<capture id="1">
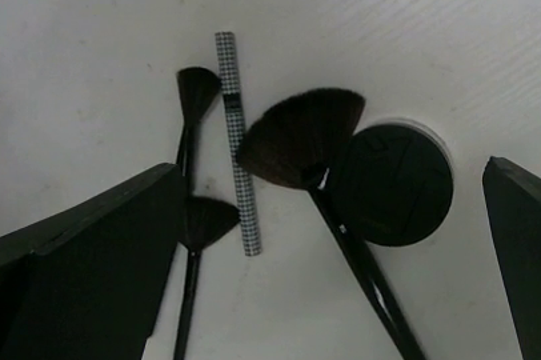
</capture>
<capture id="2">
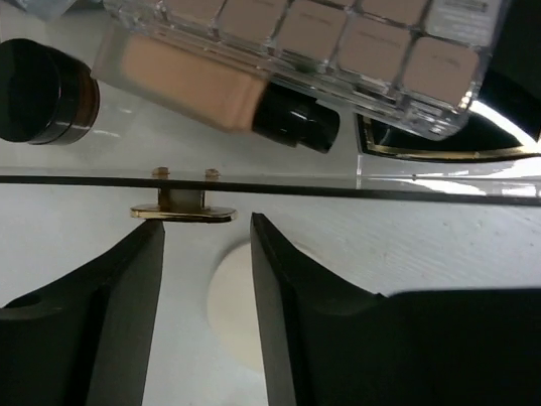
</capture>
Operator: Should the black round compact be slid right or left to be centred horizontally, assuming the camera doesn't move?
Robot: right
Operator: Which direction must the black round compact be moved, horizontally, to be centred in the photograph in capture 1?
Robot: left
